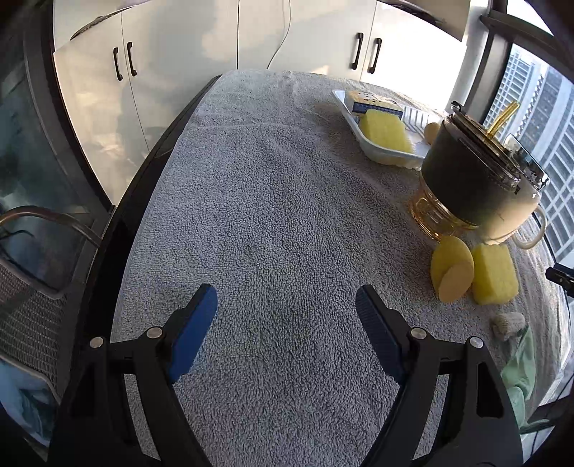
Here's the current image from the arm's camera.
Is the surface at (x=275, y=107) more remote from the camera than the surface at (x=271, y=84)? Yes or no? No
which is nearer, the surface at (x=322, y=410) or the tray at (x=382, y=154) The surface at (x=322, y=410)
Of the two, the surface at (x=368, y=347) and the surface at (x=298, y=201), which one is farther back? The surface at (x=298, y=201)
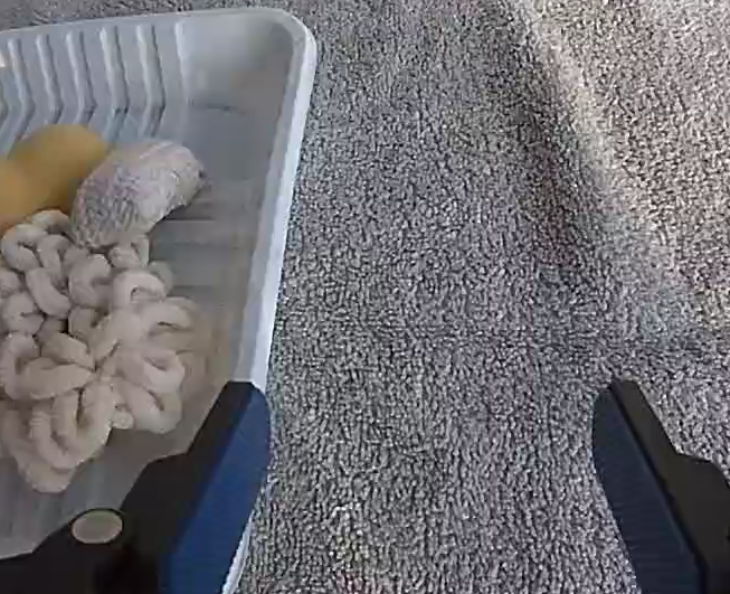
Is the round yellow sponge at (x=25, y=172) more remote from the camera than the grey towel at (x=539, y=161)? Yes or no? No
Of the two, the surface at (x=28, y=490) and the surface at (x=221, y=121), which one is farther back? The surface at (x=221, y=121)
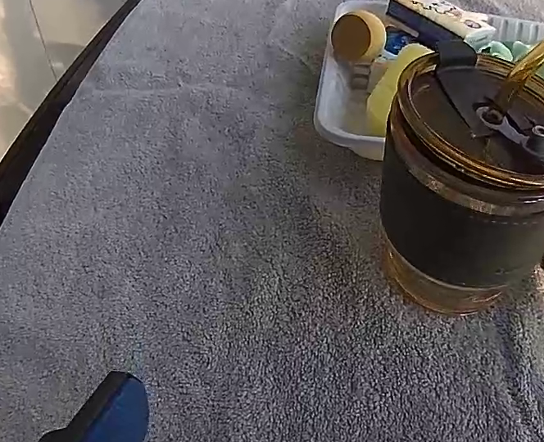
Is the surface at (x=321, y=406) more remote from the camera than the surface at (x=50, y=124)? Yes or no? No
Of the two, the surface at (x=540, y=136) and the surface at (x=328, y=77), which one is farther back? The surface at (x=328, y=77)
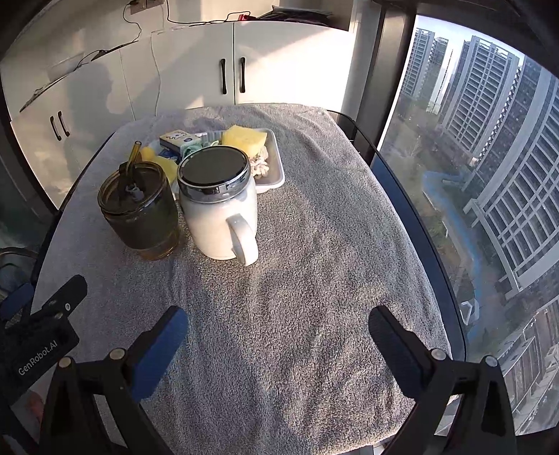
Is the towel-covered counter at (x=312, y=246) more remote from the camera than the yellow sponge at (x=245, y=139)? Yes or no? No
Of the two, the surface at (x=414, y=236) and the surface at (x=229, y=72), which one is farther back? The surface at (x=229, y=72)
